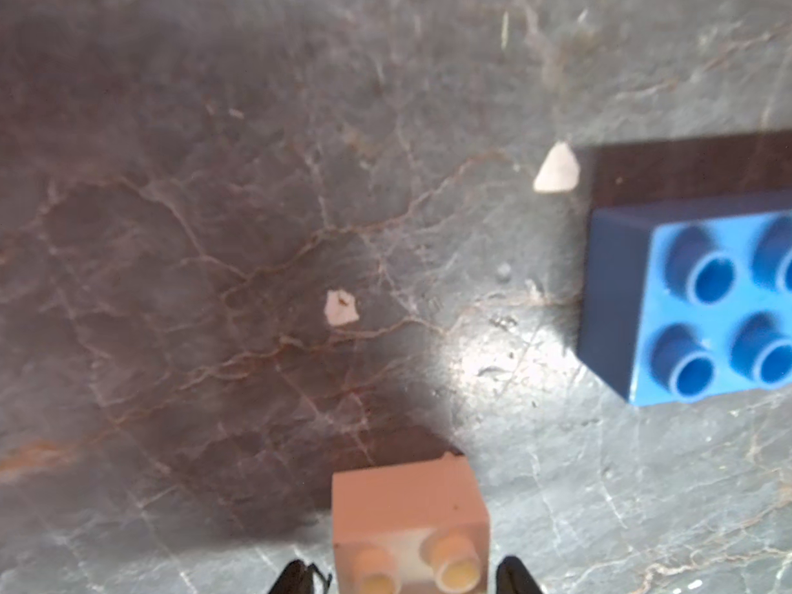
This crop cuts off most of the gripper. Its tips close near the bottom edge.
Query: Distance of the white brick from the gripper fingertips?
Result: 1.6 centimetres.
